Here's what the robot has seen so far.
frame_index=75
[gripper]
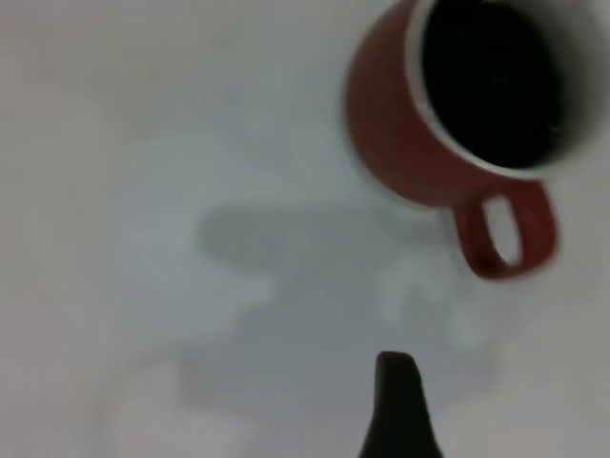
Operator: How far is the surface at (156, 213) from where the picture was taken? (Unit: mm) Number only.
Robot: 270
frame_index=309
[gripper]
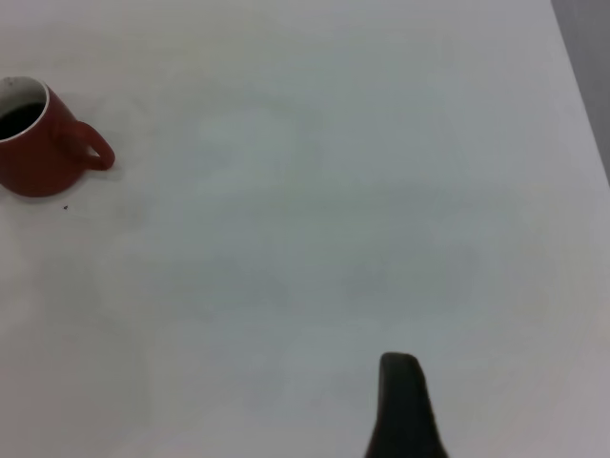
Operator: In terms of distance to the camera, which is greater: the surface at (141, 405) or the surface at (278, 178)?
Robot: surface at (278, 178)
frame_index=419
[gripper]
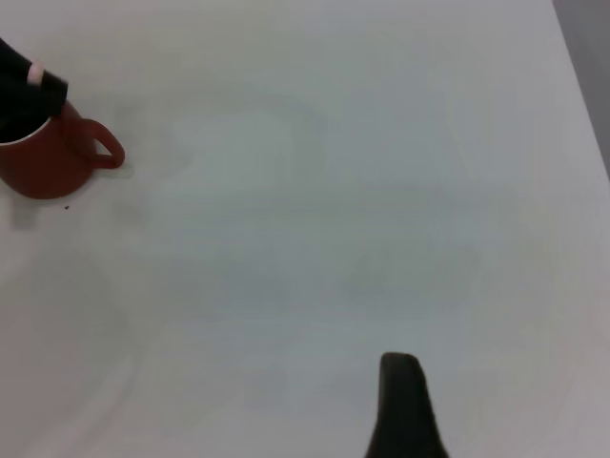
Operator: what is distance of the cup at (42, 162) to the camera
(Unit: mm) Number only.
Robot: 524
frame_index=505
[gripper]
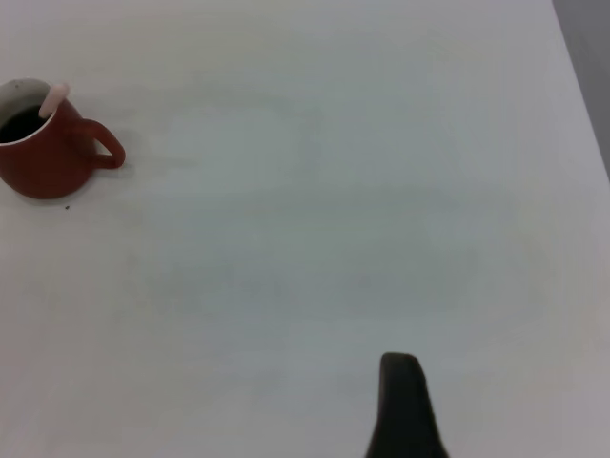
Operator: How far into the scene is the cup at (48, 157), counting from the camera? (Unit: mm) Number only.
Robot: 524
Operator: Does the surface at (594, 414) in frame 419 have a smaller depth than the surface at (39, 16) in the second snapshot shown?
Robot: yes
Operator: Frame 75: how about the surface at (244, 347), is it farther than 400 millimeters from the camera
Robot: no
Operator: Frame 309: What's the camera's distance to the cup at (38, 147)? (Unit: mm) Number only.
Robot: 510
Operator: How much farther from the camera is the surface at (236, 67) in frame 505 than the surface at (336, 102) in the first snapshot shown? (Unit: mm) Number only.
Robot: 359
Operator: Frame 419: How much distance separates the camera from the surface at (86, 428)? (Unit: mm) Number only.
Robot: 464
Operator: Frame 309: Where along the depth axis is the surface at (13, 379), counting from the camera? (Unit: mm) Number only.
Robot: 486
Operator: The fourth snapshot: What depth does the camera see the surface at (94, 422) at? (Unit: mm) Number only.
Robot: 466
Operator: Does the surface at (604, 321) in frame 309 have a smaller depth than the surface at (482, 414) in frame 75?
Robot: no
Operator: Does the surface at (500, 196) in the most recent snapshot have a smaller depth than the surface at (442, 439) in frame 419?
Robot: no
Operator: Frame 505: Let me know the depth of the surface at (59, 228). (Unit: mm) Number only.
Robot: 556
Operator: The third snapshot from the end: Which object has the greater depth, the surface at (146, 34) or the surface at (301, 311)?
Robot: surface at (146, 34)
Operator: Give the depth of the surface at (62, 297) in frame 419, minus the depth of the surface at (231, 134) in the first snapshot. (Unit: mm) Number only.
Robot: 243
